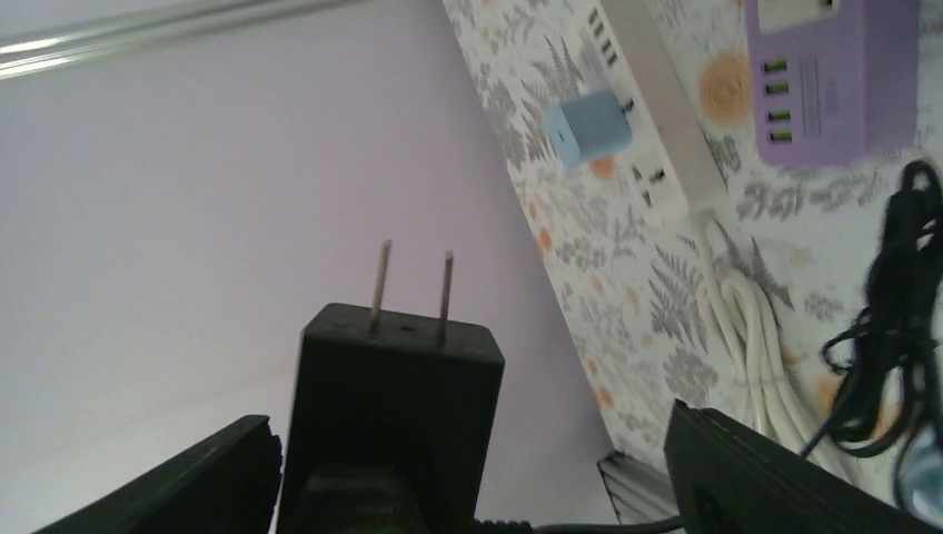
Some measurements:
<question>What does the blue charger seen at column 587, row 128 measure across? (in centimeters) Use a full sentence.</question>
<answer>The true width of the blue charger seen at column 587, row 128 is 5 cm.</answer>
<question>Which one's nearer, the black plug seen at column 389, row 401 or the white power strip seen at column 656, row 122? Use a full sentence.</question>
<answer>Comparing how far the black plug seen at column 389, row 401 and the white power strip seen at column 656, row 122 are from the camera, the nearer is the black plug.</answer>
<question>Looking at this photo, what's the depth of the blue charger seen at column 587, row 128? (in centimeters) Use a full sentence.</question>
<answer>The z-distance from the camera to the blue charger seen at column 587, row 128 is 31 cm.</answer>
